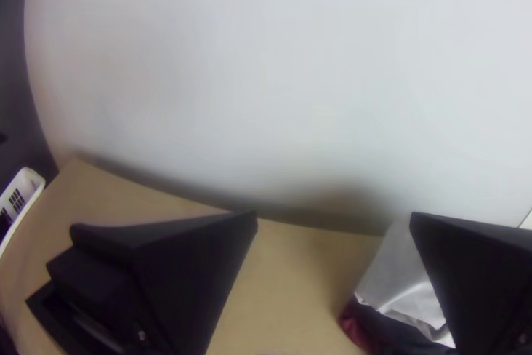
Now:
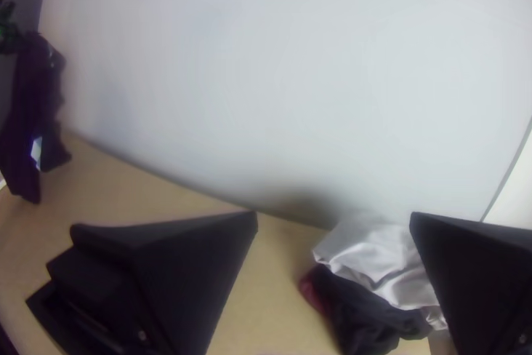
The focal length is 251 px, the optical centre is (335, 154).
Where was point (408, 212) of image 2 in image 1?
[462, 199]
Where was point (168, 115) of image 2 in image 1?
[165, 116]
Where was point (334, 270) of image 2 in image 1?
[383, 311]
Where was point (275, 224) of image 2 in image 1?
[305, 236]
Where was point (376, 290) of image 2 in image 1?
[436, 340]
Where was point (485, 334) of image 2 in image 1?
on the gripper
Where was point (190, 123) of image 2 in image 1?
[190, 121]
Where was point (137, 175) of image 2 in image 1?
[142, 192]
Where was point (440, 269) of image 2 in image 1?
on the gripper
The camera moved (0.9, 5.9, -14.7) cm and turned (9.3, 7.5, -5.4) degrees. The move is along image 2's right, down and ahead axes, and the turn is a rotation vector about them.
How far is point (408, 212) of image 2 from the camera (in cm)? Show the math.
In image 1: (462, 199)
Lens distortion: too large to triangulate
Depth ≈ 73.3 cm
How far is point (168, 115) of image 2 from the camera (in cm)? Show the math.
In image 1: (165, 116)
Lens distortion: too large to triangulate
Depth ≈ 62.4 cm
